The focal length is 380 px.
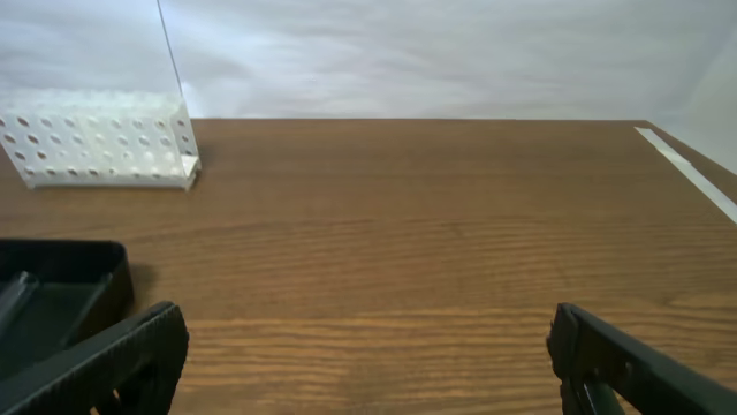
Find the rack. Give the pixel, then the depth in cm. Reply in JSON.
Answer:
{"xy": [99, 141], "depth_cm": 39.8}

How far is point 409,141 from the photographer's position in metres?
0.55

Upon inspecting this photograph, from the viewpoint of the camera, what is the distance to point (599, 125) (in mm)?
627

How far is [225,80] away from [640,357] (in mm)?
590

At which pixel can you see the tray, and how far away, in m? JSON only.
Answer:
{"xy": [58, 287], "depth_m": 0.308}

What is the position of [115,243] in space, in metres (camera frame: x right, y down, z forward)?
(-0.198, 0.026, 0.296)

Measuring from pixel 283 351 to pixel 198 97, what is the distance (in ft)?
1.45

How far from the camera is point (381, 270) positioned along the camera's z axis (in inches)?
13.44

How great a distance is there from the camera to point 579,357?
84 millimetres

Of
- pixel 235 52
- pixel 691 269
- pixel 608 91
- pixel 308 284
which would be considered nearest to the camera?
pixel 308 284

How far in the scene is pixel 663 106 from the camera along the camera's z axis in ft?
2.09

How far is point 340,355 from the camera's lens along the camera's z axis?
0.27 metres

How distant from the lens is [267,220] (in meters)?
0.39

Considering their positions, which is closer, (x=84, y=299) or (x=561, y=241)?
(x=84, y=299)

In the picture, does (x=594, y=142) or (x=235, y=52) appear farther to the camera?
(x=594, y=142)

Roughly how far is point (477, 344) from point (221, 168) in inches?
14.04

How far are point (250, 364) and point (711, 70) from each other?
0.79m

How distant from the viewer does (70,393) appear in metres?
0.06

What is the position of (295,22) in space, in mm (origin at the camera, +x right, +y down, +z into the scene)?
(-98, -260, 517)
